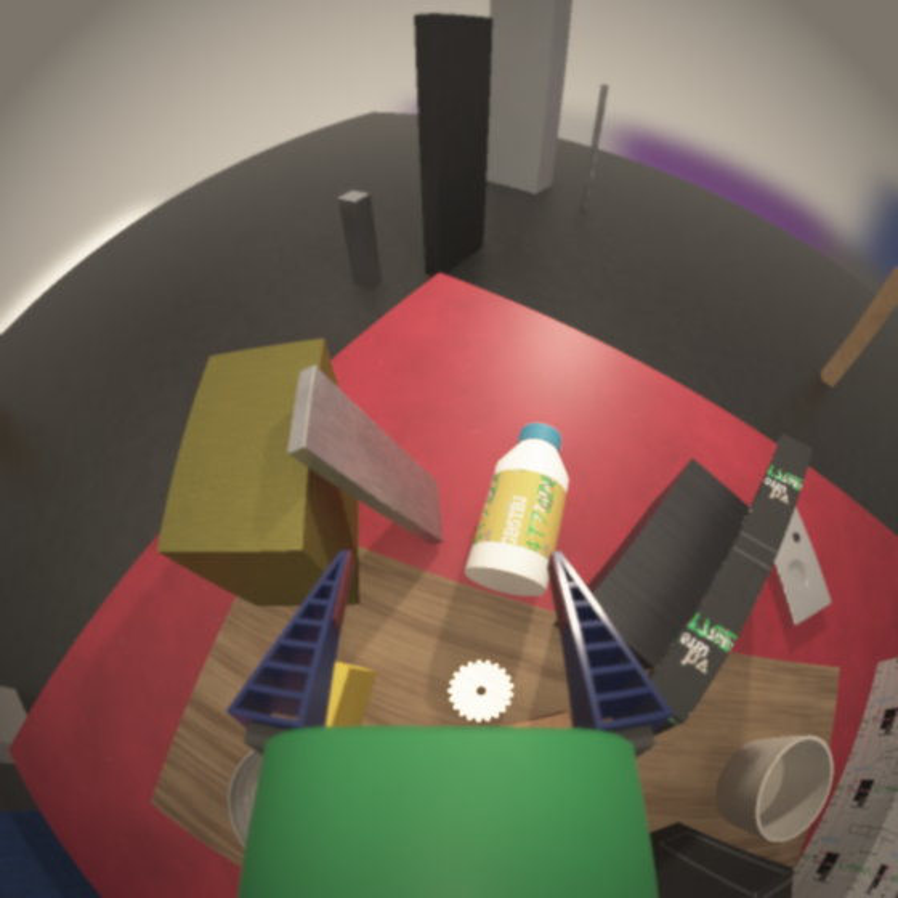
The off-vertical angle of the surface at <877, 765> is 0 deg.
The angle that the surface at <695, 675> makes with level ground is 19 deg.
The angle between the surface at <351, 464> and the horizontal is 67 deg.
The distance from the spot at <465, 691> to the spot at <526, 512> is 110 mm.
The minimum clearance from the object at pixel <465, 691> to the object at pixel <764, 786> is 162 mm.
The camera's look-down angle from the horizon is 58 deg.
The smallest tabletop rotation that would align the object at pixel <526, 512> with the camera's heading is 18 deg.
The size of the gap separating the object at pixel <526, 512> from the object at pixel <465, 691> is 46 mm.
